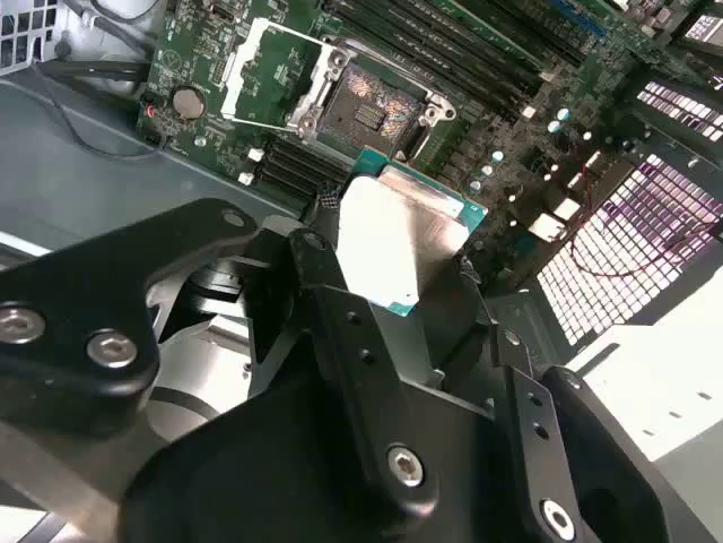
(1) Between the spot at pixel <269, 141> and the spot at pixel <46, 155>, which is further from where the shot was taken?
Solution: The spot at pixel <269, 141> is the farther one.
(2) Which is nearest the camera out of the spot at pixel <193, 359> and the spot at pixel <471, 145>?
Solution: The spot at pixel <471, 145>, I think.
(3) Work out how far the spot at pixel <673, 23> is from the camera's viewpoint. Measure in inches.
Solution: It's roughly 9.0 in from the lens.
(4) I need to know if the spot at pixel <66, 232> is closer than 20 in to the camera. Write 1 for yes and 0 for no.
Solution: 1
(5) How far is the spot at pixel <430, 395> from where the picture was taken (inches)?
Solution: Depth: 3.4 in.
